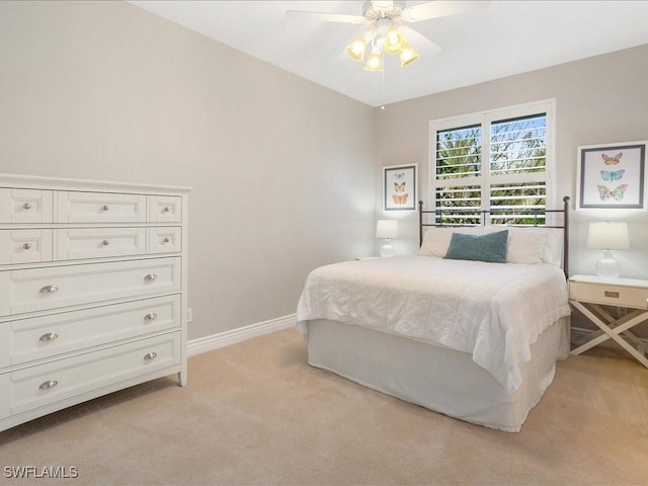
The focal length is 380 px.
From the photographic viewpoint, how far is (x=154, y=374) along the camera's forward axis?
235 centimetres

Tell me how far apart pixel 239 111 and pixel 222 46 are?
54 cm

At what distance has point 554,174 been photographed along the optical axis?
3.64 m

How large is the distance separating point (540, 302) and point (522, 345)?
0.61 metres

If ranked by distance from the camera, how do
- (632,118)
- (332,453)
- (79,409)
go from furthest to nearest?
(632,118) → (79,409) → (332,453)

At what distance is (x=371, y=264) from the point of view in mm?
2975

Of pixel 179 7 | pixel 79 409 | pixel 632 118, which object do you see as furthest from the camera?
pixel 632 118

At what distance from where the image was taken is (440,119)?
173 inches

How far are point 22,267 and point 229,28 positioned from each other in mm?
2247

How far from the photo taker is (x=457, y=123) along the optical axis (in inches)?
168

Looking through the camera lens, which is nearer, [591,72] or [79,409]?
[79,409]

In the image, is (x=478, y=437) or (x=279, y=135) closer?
(x=478, y=437)

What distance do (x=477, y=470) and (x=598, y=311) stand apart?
2.26 meters

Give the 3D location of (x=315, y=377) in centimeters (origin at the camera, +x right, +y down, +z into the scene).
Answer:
(-6, 93, 265)

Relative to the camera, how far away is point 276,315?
3.82 meters

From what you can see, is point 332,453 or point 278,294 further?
point 278,294

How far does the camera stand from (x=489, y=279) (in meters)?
2.26

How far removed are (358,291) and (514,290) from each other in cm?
91

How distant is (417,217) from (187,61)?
2.95 m

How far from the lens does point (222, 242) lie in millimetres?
3270

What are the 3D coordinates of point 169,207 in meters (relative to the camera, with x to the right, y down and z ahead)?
(-0.96, -0.22, 2.38)

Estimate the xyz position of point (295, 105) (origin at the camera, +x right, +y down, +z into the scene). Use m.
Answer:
(-0.30, -1.41, 3.91)

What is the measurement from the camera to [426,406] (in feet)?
7.25
